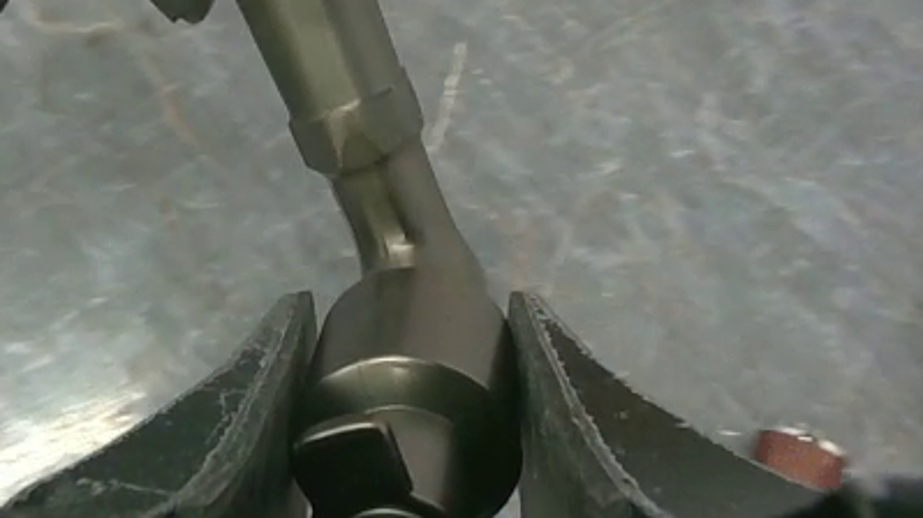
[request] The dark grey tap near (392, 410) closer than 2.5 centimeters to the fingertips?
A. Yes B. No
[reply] B
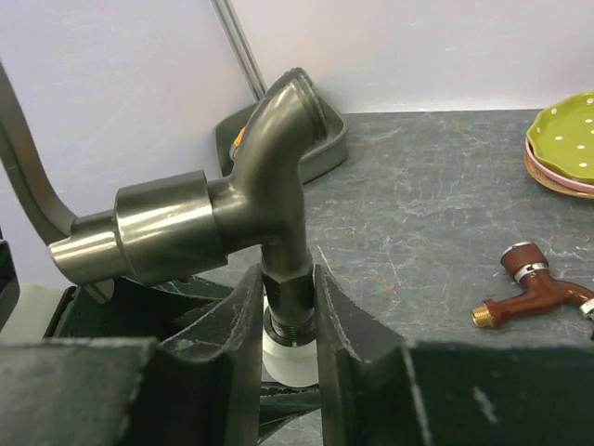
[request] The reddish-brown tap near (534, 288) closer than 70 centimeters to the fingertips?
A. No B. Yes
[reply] B
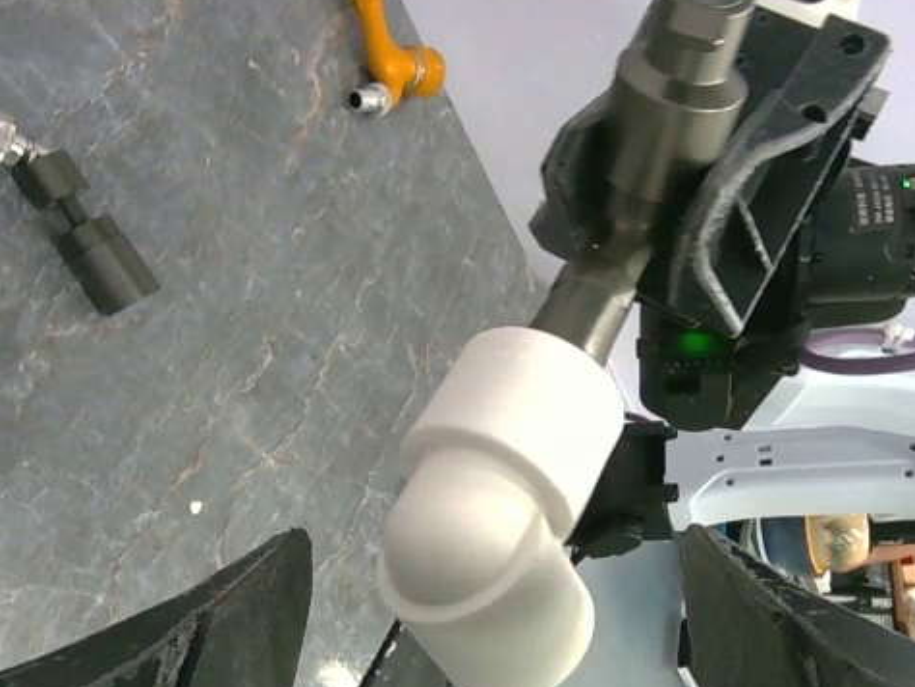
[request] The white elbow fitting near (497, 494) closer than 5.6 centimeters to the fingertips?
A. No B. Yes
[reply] B
